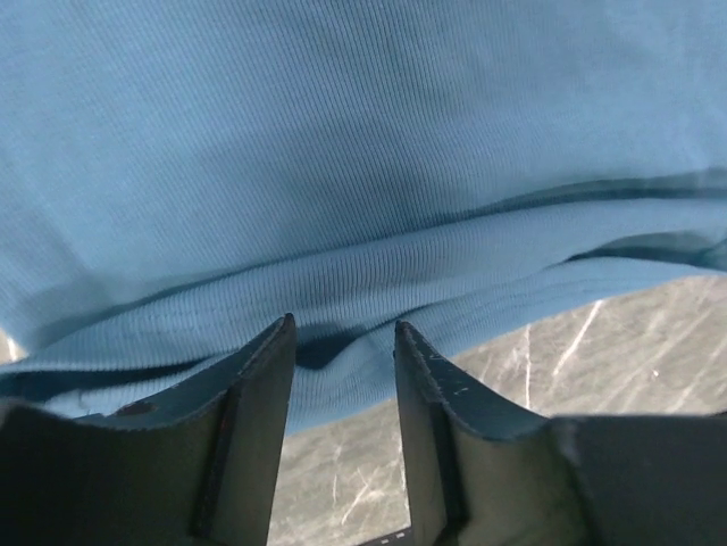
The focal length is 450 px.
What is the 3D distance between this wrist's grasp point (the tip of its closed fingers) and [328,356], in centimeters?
4.1

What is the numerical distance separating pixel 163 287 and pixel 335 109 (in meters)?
0.09

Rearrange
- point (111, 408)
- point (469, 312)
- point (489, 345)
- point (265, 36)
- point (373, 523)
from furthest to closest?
point (373, 523), point (489, 345), point (469, 312), point (111, 408), point (265, 36)

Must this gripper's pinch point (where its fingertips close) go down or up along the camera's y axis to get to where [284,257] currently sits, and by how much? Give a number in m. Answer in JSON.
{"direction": "up", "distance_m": 0.024}

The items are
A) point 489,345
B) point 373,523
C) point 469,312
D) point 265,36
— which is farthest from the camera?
point 373,523

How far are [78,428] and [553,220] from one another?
18.2 cm

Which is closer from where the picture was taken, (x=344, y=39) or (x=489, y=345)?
(x=344, y=39)

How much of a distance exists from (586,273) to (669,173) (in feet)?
0.19

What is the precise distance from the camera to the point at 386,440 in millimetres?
241

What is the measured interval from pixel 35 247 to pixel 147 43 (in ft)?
0.24

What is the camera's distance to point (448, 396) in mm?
85

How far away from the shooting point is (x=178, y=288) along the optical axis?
15.8cm

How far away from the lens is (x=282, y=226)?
15.9cm

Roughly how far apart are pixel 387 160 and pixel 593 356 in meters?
0.18

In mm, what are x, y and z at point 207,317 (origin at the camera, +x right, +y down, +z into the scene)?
(-55, 15, 158)

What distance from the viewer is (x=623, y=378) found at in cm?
27.4

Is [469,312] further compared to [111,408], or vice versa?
[469,312]

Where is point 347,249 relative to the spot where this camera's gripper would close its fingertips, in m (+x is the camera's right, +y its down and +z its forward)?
(0.000, -0.027, 0.016)

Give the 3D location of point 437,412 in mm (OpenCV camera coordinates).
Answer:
(13, 23, 76)

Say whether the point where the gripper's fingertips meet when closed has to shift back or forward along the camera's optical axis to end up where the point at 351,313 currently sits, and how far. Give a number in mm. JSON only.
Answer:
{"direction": "forward", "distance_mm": 26}

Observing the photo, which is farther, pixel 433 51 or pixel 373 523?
pixel 373 523

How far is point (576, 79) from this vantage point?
163 millimetres

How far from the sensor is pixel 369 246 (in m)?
0.17

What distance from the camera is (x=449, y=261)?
0.17m

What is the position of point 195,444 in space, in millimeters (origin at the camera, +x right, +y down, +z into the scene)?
(-23, 23, 61)

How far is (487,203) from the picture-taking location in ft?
0.58

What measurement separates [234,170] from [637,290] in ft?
0.70
